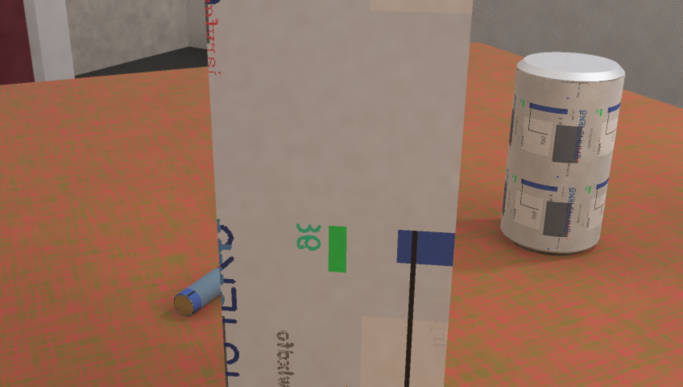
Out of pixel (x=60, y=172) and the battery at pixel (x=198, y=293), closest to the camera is the battery at pixel (x=198, y=293).
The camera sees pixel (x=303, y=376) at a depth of 10.9 inches.
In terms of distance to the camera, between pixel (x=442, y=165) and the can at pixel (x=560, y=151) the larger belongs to the can at pixel (x=560, y=151).
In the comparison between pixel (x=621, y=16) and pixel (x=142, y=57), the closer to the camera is pixel (x=621, y=16).
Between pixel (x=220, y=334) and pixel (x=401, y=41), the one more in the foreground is pixel (x=401, y=41).
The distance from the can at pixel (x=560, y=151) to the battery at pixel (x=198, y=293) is 9.2 inches.
